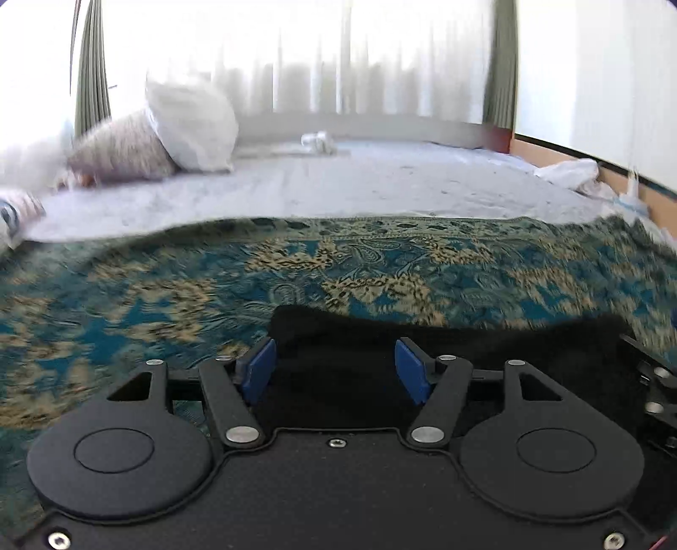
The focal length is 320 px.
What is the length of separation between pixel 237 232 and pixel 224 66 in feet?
4.207

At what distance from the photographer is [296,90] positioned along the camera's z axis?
4.429 feet

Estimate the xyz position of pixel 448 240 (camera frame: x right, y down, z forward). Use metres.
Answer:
(0.166, -0.038, 0.450)

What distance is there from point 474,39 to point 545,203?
126.7 centimetres

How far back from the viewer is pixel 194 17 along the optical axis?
107.3 cm

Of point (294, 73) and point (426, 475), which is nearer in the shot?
point (426, 475)

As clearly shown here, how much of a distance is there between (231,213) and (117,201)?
378 millimetres

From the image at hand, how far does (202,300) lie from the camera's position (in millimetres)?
301

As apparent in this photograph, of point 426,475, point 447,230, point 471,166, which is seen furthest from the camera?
point 471,166

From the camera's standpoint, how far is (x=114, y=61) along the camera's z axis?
106.9cm

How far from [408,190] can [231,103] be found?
111.9 centimetres

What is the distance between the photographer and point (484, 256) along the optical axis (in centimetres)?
41.6

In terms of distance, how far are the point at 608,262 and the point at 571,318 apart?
0.246 m

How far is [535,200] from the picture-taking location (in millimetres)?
692

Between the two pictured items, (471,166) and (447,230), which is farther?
(471,166)

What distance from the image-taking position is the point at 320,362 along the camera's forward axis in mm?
211

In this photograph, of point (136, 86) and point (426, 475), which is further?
point (136, 86)

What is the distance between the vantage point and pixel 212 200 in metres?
0.616

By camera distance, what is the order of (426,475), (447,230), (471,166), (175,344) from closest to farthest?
(426,475) → (175,344) → (447,230) → (471,166)

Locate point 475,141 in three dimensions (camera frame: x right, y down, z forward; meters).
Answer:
(0.781, -0.703, 1.567)

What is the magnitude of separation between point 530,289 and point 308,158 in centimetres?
85.1

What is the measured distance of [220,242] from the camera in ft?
1.384

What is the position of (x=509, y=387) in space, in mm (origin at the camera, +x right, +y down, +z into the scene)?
(49, 35, 76)
